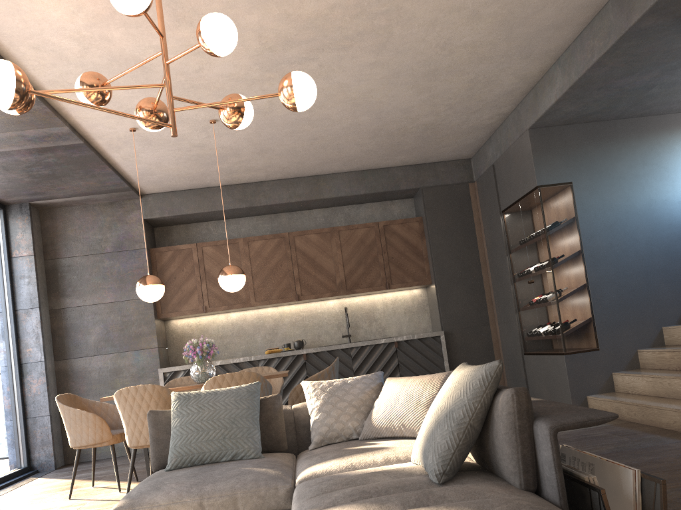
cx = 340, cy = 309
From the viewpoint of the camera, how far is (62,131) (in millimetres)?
4898

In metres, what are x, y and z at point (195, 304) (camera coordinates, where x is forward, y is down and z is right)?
(7.14, -0.05, -1.77)

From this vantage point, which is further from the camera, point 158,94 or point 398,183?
point 398,183

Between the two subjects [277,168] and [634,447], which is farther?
[277,168]

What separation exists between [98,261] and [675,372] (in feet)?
20.1

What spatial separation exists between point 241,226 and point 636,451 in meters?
5.37

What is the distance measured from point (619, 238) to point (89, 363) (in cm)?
589

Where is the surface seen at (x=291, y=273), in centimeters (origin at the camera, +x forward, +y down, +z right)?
(724, -43, -60)

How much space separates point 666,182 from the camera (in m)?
5.69

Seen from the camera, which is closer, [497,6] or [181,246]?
[497,6]

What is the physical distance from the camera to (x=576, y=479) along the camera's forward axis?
202cm

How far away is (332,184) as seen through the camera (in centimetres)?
722

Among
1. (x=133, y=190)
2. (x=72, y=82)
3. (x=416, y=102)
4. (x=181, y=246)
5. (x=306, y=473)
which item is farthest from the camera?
(x=181, y=246)

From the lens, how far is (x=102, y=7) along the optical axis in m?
3.43

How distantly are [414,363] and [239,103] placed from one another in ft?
14.8

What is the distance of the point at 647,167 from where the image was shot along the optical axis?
224 inches

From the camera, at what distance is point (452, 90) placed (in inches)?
207

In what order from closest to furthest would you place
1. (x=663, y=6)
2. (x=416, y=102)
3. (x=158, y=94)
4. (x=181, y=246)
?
(x=158, y=94), (x=663, y=6), (x=416, y=102), (x=181, y=246)

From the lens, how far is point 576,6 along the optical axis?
412cm

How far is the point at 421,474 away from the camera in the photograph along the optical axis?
2.30m

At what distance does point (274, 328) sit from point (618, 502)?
577 cm

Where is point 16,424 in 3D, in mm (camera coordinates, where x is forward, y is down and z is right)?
(6325, 1243, -3485)

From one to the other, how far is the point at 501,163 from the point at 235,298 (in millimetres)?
3467
